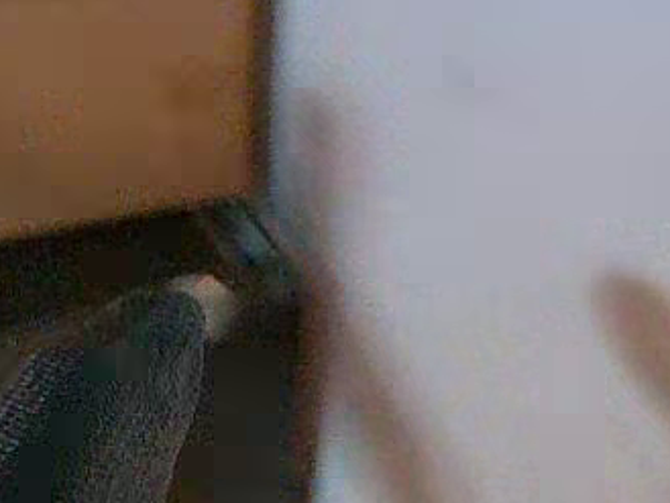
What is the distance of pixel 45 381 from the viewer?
7.4 centimetres

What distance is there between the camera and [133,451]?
79mm

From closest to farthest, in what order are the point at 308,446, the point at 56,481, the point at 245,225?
the point at 56,481 < the point at 245,225 < the point at 308,446

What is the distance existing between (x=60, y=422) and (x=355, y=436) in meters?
0.405

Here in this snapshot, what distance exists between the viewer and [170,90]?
1.254ft

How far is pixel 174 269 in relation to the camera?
0.406 metres

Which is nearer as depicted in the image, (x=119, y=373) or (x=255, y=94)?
(x=119, y=373)

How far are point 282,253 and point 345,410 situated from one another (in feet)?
0.323

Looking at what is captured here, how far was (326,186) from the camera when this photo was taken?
0.393m

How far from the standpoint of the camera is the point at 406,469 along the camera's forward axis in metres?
0.421

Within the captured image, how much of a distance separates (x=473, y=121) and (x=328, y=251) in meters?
0.140

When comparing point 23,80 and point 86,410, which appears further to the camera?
point 23,80

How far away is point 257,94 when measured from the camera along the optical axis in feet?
1.328

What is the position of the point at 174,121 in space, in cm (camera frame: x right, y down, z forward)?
(-7.5, -6.1, 39.3)

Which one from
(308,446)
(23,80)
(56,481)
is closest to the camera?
(56,481)

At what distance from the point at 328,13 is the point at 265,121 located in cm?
8.3

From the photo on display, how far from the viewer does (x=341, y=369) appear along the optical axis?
44.6 cm

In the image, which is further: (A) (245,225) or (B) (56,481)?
(A) (245,225)

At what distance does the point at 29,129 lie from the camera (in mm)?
365

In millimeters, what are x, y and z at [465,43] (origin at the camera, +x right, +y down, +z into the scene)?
(45, -72, 282)

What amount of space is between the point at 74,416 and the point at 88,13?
11.91 inches

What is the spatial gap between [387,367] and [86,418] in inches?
13.18

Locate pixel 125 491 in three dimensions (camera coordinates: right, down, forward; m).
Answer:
(-0.019, 0.022, 0.077)
